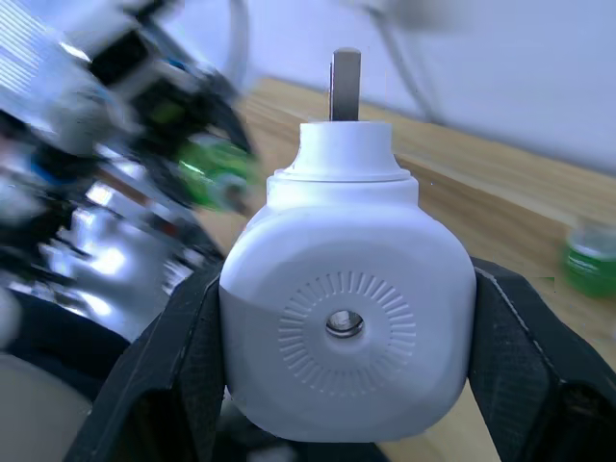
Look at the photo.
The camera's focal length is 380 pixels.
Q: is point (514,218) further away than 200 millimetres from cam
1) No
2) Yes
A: 2
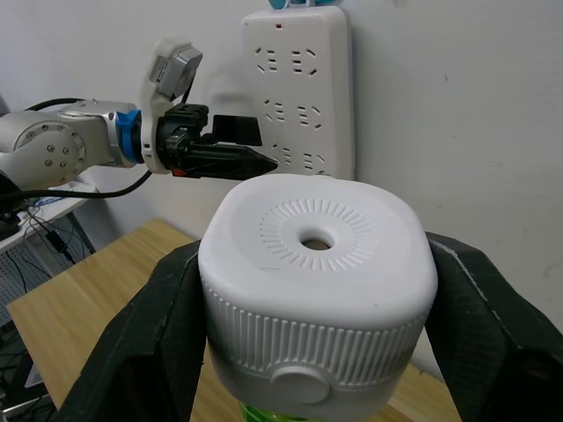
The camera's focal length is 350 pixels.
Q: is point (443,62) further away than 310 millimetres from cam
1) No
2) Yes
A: 1
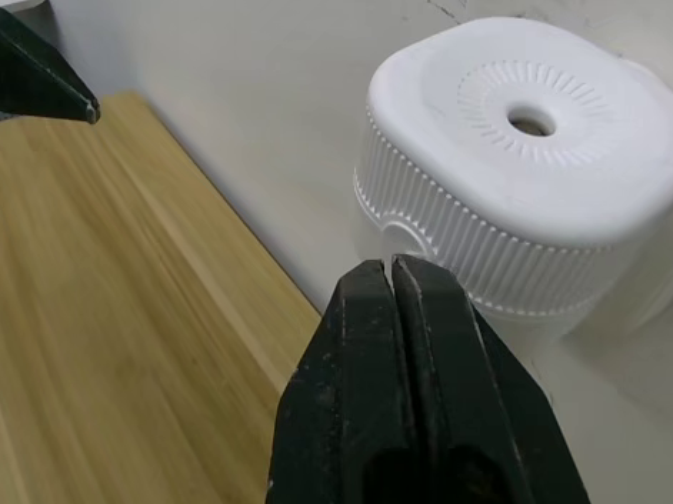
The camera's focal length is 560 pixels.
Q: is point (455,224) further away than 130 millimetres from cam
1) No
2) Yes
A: 1
